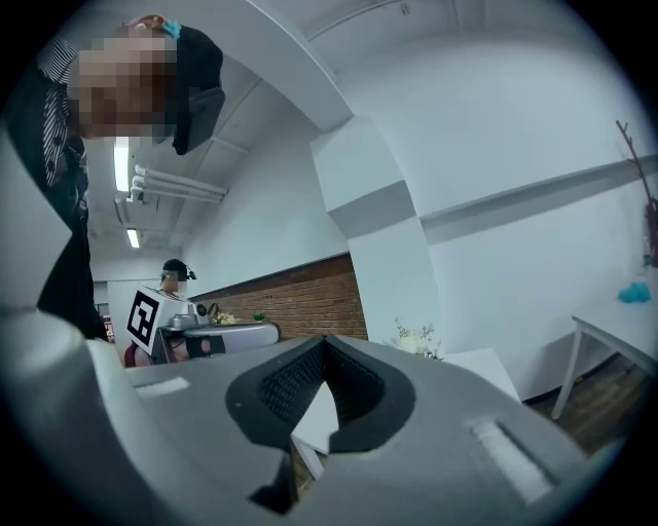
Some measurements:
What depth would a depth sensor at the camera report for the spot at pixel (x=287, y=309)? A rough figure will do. 57 inches
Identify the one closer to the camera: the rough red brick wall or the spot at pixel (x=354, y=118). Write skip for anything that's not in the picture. The spot at pixel (x=354, y=118)
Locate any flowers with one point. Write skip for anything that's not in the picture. (x=417, y=336)
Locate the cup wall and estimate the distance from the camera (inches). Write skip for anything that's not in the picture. skip
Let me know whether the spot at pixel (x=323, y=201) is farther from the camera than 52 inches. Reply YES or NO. NO
